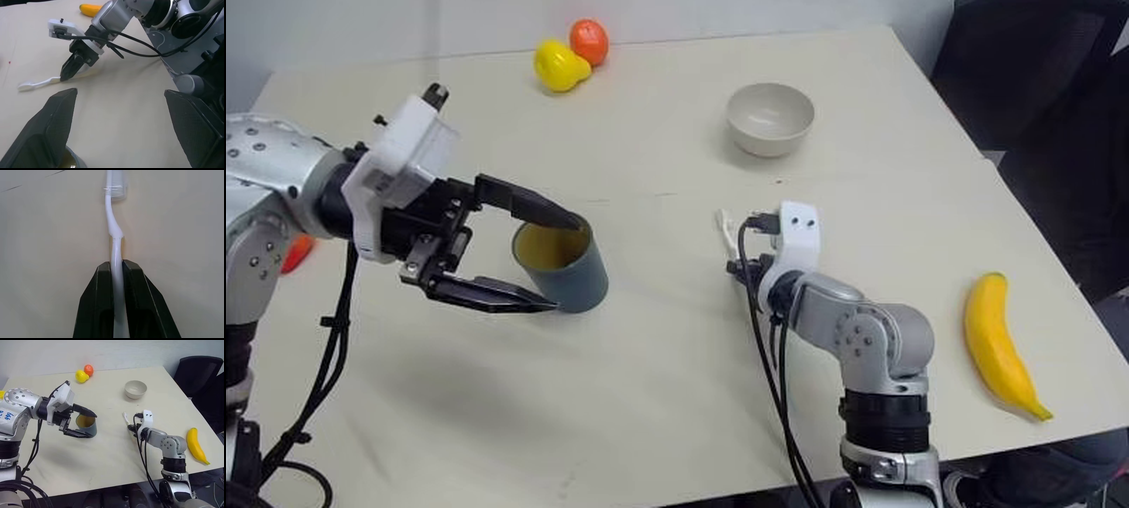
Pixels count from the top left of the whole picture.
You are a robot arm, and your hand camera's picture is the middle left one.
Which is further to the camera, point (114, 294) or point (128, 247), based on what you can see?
point (128, 247)

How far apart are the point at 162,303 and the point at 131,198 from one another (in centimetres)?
9.0

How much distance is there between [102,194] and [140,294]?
0.095 metres

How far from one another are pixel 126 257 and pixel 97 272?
0.040 metres

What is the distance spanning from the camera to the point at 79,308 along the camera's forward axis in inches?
2.42

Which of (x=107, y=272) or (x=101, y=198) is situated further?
(x=101, y=198)

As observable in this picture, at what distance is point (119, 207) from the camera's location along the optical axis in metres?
0.117

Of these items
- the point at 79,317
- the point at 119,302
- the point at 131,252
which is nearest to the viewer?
the point at 79,317

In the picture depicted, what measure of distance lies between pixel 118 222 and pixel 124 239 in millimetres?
18

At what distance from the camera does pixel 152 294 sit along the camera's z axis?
0.063 m

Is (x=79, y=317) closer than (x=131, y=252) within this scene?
Yes

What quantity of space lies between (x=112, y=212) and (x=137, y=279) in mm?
64

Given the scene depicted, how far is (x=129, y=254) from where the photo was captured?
0.108 m

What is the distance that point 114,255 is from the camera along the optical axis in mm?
90

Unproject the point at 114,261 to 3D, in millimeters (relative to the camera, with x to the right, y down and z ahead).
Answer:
(3, 5, 88)

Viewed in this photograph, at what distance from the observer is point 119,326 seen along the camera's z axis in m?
0.078

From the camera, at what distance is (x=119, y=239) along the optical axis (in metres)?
0.097

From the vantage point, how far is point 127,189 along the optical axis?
0.119 meters

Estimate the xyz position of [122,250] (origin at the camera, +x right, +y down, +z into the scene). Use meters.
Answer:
(0.010, -0.002, 0.104)

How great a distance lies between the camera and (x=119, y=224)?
0.115 m

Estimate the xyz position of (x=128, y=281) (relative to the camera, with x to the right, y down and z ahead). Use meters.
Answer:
(0.010, 0.015, 0.073)

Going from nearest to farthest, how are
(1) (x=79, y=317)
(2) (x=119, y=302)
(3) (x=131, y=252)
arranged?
(1) (x=79, y=317) → (2) (x=119, y=302) → (3) (x=131, y=252)

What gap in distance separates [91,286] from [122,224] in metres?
0.064
